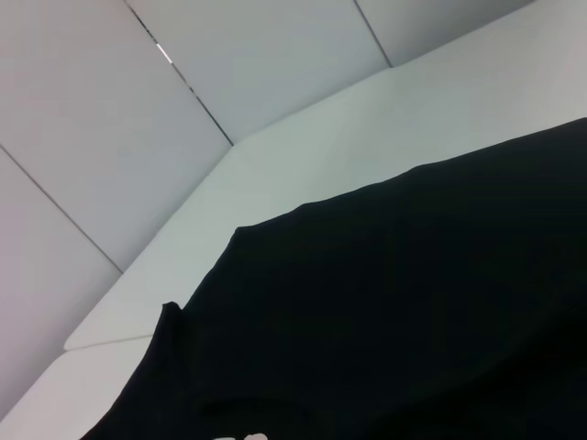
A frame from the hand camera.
What's the depth to the spot at (x=400, y=158)? Answer in mm. Roughly is fine. Just the number. 669
What's the distance to the spot at (x=128, y=131) from the camera position? Answer in mm. Roughly is fine. Just the number. 1036
Length of the straight line joining the spot at (x=193, y=116) and the spot at (x=114, y=329)? Answer in mm. Roughly is fine. Just the number. 530
Is the spot at (x=193, y=116) or the spot at (x=542, y=283) the nearer one? spot at (x=542, y=283)
I'd like to know the distance between the spot at (x=128, y=131) and the spot at (x=542, y=283). Answer in mm. Roughly is fine. Just the number. 843
If you measured straight from the spot at (x=20, y=34) to the spot at (x=400, y=158) with a ruler, what would you get? Answer in mm. Roughly is fine. Just the number. 665
Is the spot at (x=20, y=34) more remote from the camera than the spot at (x=448, y=371)? Yep.
Depth to the spot at (x=114, y=329), please. Answer in mm. Roughly is fine. Just the number. 773
